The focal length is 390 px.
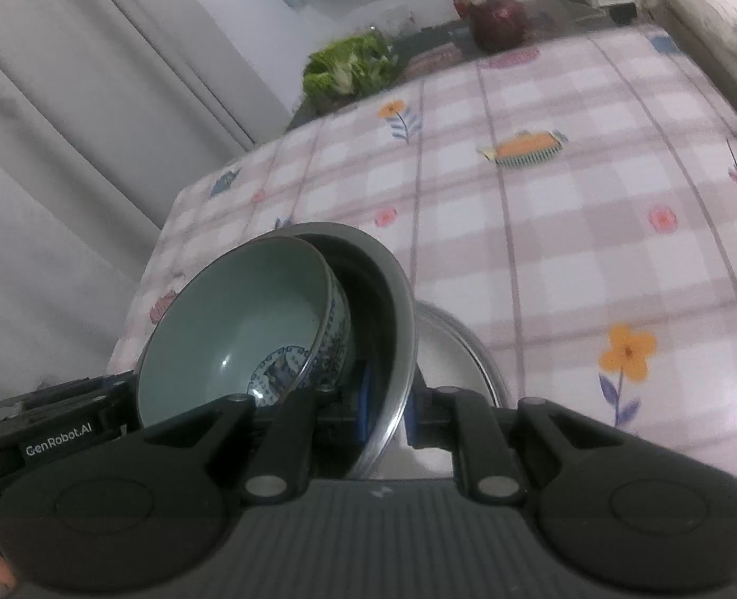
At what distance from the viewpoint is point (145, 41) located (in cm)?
125.9

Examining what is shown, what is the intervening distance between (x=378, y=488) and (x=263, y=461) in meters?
0.022

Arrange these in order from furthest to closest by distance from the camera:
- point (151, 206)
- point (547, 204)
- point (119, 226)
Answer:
point (151, 206)
point (119, 226)
point (547, 204)

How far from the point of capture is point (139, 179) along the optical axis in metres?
1.345

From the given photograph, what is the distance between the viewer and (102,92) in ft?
3.764

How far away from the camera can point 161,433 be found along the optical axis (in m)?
0.072

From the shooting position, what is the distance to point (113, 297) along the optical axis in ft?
4.012

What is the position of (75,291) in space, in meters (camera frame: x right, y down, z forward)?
(-1.027, -0.011, 1.098)

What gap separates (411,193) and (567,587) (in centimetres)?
33.6

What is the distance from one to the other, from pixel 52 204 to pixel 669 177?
5.201ft

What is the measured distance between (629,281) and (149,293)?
0.579 metres

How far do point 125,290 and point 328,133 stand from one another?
116.4 centimetres

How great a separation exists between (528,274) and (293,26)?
214.7 centimetres

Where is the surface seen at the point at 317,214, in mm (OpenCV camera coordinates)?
(-53, -87, 397)

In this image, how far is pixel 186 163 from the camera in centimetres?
155.9

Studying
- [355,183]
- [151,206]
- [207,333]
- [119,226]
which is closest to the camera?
[207,333]

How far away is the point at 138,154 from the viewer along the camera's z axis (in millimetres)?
1337

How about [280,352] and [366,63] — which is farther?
[366,63]

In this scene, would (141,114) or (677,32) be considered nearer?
(677,32)

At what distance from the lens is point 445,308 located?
26.5cm

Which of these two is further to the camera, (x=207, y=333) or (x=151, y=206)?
(x=151, y=206)

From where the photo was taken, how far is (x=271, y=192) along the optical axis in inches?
18.65

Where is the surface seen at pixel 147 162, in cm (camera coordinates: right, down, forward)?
(-92.5, -55.4, 137.7)
